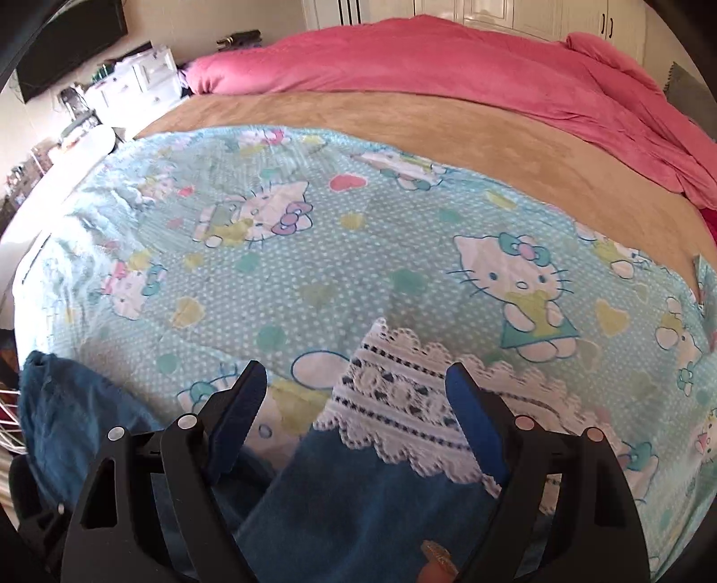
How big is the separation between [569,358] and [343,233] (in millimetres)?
193

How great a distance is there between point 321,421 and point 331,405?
1.0 centimetres

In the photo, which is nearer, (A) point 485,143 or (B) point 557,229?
(B) point 557,229

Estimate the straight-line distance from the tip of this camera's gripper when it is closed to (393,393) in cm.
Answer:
2.5

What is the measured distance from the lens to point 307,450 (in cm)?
11.7

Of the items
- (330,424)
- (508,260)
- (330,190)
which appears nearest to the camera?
(330,424)

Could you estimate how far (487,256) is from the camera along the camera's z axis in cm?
19.1

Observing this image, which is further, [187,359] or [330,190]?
[330,190]

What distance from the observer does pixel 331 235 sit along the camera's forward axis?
21.1 centimetres

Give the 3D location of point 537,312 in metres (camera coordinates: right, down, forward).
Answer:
(0.128, 0.013, 0.164)

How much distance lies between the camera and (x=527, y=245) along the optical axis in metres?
0.193

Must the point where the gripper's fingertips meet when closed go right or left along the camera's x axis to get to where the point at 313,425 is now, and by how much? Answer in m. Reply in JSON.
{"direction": "left", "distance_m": 0.023}

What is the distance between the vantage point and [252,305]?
184 mm

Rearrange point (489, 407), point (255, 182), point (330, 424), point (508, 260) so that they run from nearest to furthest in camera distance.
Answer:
point (489, 407), point (330, 424), point (508, 260), point (255, 182)

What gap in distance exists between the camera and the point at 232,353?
16.6cm

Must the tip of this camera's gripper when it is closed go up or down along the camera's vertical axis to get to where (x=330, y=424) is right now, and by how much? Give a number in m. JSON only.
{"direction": "down", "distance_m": 0.028}

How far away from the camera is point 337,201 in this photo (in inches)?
9.13

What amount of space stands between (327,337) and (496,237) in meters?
0.154

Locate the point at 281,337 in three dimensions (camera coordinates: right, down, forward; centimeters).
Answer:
(-4.7, 2.7, 16.9)

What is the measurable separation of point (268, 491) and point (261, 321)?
0.109 meters

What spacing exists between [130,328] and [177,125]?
22.48 inches

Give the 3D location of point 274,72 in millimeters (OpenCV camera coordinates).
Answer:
(-184, -500, 448)

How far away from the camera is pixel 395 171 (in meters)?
0.249

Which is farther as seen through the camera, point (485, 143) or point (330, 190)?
point (485, 143)

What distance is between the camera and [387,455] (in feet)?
0.388

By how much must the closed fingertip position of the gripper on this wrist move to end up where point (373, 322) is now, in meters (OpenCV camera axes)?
(0.010, -0.020, 0.040)

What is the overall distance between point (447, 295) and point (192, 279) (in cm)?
20.3
